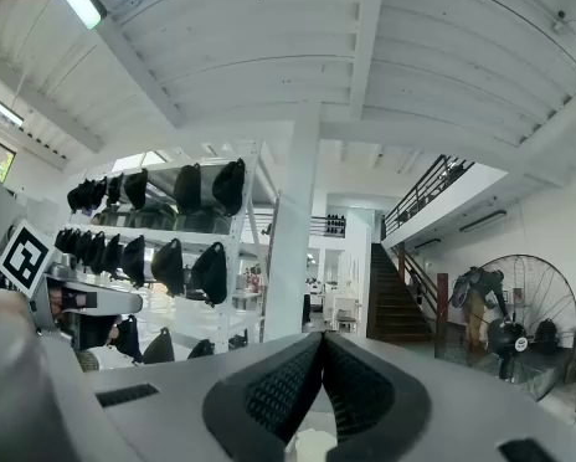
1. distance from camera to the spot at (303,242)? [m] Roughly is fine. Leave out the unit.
1.2
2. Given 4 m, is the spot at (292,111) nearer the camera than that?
yep
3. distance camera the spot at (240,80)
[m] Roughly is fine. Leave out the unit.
1.4
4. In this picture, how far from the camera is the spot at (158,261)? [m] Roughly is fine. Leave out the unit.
0.9
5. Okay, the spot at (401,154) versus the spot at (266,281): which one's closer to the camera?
spot at (266,281)
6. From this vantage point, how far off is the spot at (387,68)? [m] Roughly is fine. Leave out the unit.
1.0
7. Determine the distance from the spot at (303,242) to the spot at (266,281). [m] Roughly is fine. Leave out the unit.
0.4
